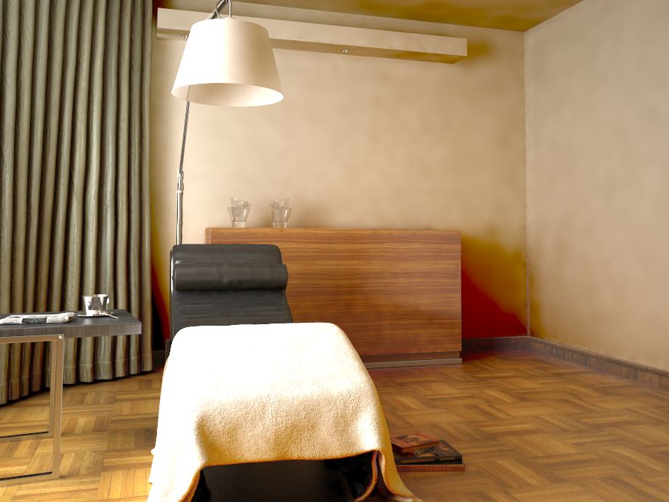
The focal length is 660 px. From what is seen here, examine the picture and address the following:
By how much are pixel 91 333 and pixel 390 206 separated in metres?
2.78

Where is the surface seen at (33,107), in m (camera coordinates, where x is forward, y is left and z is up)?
(3.43, 1.58, 0.75)

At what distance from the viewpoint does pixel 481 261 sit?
501 cm

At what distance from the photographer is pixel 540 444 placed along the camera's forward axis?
9.05 ft

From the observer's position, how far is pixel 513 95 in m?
5.07

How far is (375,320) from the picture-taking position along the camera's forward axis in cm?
432

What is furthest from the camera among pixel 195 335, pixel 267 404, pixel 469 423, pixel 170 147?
pixel 170 147

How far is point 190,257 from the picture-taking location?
11.2 feet

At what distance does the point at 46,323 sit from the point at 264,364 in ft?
2.81

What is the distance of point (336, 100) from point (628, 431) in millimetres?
2841

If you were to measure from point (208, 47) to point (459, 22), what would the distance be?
2.95 m

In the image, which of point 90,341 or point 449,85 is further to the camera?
point 449,85

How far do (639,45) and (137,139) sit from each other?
3.12m

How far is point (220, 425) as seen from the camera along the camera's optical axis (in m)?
1.96

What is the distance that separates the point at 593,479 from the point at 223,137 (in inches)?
122

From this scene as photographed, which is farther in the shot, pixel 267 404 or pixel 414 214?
pixel 414 214

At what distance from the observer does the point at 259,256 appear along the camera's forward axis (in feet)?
11.5

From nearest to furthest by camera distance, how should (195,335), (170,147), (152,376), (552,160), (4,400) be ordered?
(195,335) → (4,400) → (152,376) → (170,147) → (552,160)

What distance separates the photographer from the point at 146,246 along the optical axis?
4111 millimetres

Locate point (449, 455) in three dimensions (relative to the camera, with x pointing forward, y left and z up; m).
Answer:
(2.50, -0.42, -0.75)

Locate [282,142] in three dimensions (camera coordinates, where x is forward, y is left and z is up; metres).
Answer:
(4.58, 0.36, 0.76)

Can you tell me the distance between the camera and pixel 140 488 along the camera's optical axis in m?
2.28

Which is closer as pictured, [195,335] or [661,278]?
[195,335]
